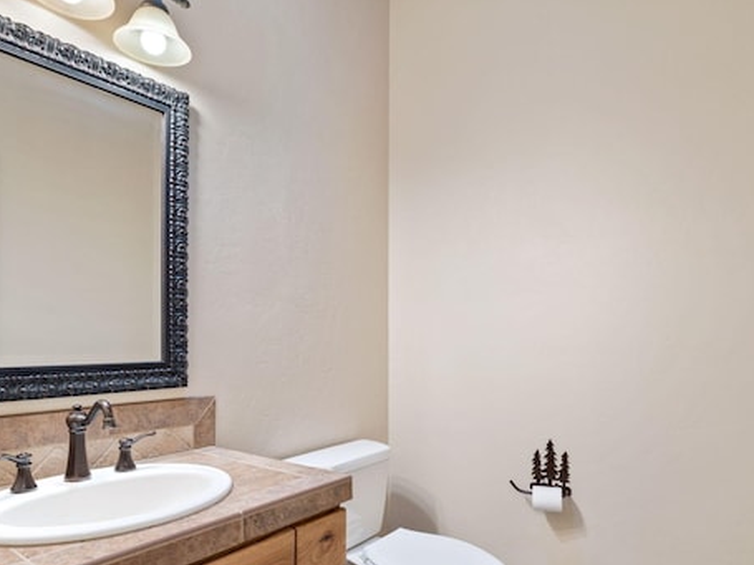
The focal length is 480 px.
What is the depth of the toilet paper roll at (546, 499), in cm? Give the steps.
Edges: (529, 498), (563, 498)
True span ≈ 12.5 cm
Span in the image = 563 − 529 = 34 px
Depth = focal length × true span ÷ span in the image = 480 × 12.5 ÷ 34 = 176.5 cm
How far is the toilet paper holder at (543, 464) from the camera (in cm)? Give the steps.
Edges: (508, 481), (570, 481)
True span ≈ 23.9 cm
Span in the image = 570 − 508 = 62 px
Depth = focal length × true span ÷ span in the image = 480 × 23.9 ÷ 62 = 185.0 cm
